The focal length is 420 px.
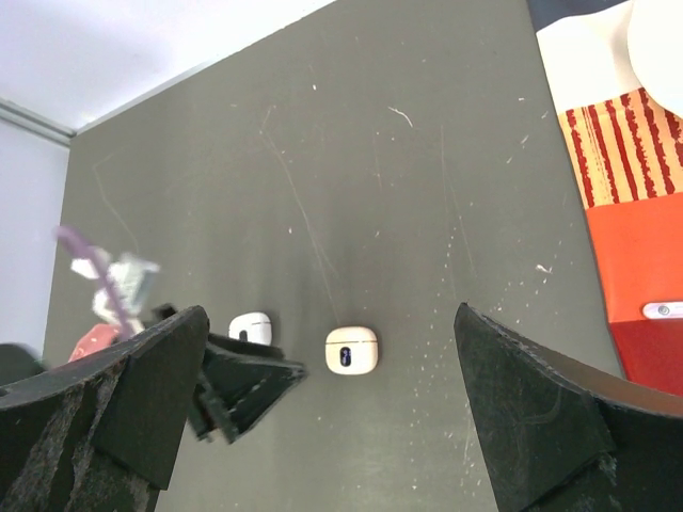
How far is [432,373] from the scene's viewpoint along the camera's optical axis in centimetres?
38.0

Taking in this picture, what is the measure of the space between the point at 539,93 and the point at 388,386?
12.18 inches

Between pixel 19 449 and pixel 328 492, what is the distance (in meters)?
0.397

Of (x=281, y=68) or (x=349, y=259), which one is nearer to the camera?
(x=349, y=259)

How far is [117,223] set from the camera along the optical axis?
0.673m

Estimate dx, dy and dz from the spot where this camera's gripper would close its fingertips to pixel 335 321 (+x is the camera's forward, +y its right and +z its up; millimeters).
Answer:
(291, -2, -45)

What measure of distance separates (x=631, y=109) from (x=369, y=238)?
0.831 feet

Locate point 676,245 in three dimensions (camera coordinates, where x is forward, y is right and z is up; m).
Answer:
(0.308, 0.249, 0.010)

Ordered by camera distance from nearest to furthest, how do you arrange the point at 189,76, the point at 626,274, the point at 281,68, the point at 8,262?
the point at 626,274
the point at 281,68
the point at 189,76
the point at 8,262

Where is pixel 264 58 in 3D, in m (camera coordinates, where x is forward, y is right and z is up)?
(0.587, -0.109, 0.284)

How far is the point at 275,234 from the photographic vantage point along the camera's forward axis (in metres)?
0.505

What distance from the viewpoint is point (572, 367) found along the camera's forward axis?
0.301 ft

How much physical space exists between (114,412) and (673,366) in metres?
0.351

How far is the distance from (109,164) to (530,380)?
0.797 metres

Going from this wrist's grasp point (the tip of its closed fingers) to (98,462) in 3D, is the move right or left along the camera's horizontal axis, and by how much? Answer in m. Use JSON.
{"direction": "left", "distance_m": 0.044}

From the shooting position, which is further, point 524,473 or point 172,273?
point 172,273

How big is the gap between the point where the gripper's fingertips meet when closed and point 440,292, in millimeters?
262

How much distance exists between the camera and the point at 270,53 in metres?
0.581

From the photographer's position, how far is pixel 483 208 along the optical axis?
0.389m

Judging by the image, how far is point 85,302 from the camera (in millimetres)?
670

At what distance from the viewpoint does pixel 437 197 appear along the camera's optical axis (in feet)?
1.359

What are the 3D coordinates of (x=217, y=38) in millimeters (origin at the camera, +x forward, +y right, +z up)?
(632, -189, 336)

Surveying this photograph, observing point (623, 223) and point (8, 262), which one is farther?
point (8, 262)

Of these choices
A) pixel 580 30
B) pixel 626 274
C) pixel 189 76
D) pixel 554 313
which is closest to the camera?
pixel 626 274

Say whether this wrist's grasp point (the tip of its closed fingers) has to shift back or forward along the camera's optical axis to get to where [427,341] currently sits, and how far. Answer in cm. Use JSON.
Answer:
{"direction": "forward", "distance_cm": 24.0}

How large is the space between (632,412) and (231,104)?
24.56 inches

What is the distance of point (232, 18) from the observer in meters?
0.598
